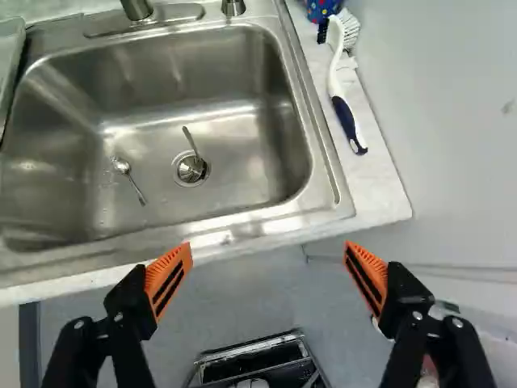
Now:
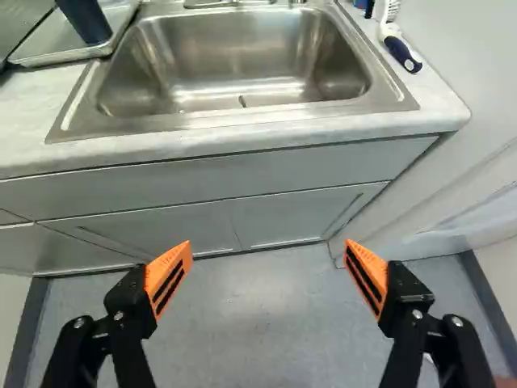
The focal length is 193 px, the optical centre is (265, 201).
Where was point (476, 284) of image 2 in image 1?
hidden
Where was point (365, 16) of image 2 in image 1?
[318, 39]
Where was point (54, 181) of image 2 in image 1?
out of view
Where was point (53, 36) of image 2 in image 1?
out of view
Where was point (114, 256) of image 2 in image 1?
hidden
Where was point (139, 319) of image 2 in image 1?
on the gripper
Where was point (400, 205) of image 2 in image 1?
hidden
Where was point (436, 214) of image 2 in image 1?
hidden
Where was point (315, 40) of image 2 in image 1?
[263, 63]
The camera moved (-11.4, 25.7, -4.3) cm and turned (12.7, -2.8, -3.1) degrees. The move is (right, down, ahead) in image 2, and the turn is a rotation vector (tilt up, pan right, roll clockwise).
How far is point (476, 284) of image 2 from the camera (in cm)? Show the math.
Match in image 1: hidden, so can't triangulate
Estimated depth ≈ 100.9 cm
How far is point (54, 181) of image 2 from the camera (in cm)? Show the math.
Match in image 1: out of view, so can't triangulate
Estimated depth ≈ 33.0 cm
